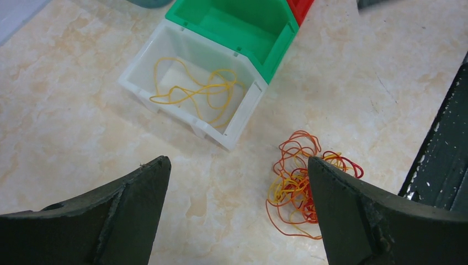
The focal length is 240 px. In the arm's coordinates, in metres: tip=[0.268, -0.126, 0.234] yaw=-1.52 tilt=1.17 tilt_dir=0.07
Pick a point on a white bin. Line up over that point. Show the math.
White bin: pixel (176, 42)
Going straight down, the gripper lands at: (247, 188)
Error right in the picture ~ -0.107 m
Error up in the picture ~ 0.219 m
Picture right, in the arm's axes = (cos(yaw), sin(yaw)) = (cos(-1.52), sin(-1.52)) = (0.051, -0.999)
Picture up, in the arm's axes = (-sin(yaw), cos(yaw)) = (0.999, 0.051)
Move = error right * picture right + error up * picture up = -0.107 * (0.051, -0.999) + 0.219 * (0.999, 0.051) = (0.213, 0.118) m
New position = tip + move = (0.268, -0.126) + (0.213, 0.118) = (0.481, -0.008) m
Length of the move = sqrt(0.213**2 + 0.118**2) = 0.244 m
Lined up to begin with (within 0.02 m)? 0.244 >= 0.02, so no
